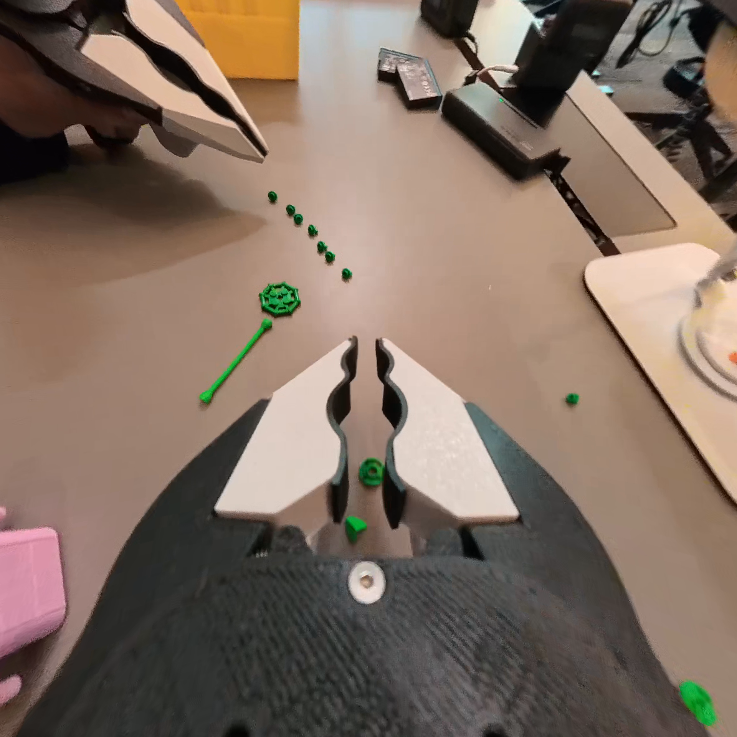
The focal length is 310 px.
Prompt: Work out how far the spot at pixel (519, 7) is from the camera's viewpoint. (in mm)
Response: Close to 505 mm.

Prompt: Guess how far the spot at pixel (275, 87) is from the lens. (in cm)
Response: It's about 33.4 cm away.

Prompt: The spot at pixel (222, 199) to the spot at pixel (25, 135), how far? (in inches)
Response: The distance is about 5.0 in.

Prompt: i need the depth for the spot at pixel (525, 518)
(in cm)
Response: I'd say 6.4 cm.

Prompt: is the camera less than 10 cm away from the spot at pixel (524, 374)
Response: No

